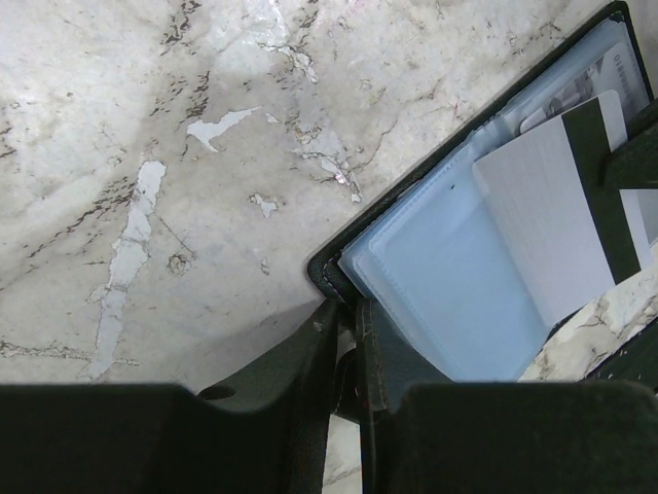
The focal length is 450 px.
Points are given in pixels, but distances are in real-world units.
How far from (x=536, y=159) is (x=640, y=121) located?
0.122ft

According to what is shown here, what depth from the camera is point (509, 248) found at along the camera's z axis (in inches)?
6.60

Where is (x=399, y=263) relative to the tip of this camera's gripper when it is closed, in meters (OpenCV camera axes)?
(0.018, -0.015, 0.001)

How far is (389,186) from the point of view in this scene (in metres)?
0.15

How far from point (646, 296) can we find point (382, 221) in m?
0.16

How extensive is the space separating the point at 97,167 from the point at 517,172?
0.435 ft

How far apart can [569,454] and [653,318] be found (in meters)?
0.24

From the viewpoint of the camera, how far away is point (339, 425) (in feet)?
0.54

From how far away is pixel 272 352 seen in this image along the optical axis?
0.324 feet

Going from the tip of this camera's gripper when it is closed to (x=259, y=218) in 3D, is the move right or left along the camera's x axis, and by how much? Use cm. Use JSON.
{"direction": "left", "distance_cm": 2.7}

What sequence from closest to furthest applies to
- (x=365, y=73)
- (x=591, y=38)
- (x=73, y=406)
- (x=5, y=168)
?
(x=73, y=406), (x=5, y=168), (x=365, y=73), (x=591, y=38)

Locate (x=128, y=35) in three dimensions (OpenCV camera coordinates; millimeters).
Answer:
(-50, -53, 117)

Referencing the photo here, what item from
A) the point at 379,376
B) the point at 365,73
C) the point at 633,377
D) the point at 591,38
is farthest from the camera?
the point at 633,377

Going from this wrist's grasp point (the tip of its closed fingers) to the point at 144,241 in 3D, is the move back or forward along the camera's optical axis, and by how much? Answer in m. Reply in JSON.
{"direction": "back", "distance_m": 0.021}

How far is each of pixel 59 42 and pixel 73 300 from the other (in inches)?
2.55

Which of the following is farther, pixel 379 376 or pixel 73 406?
pixel 379 376

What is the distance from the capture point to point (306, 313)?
0.491ft

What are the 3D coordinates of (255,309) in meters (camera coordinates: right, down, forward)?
(-0.023, 0.020, 0.143)

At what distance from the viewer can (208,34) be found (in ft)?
0.40

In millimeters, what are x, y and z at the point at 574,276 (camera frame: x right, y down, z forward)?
(99, 12, 171)

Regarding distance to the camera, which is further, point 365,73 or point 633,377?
point 633,377

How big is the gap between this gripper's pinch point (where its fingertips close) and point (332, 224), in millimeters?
28

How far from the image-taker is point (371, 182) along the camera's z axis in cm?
14.7

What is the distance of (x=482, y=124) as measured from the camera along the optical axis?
0.16 metres

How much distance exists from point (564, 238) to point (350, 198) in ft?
0.28

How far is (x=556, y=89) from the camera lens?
0.518 ft
